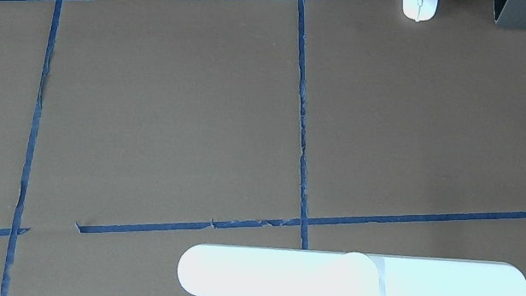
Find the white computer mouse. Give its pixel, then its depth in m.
(420, 2), 0.973 m
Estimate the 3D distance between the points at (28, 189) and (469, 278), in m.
0.666
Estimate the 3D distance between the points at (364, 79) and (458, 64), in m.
0.159
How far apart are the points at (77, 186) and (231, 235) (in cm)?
23.6
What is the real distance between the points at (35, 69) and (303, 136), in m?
0.434
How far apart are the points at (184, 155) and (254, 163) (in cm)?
10.4
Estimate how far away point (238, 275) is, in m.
0.465
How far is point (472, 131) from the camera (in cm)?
90.7
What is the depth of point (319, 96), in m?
0.919
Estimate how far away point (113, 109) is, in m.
0.890
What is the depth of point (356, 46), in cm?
96.1
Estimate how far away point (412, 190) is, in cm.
86.4
